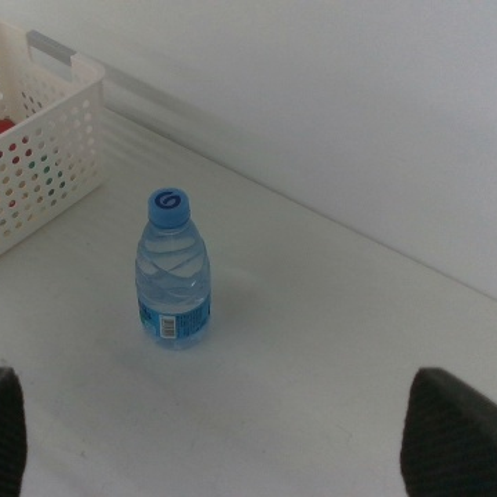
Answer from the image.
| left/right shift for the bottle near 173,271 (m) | left 0.012 |
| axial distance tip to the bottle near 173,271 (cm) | 35.6 |
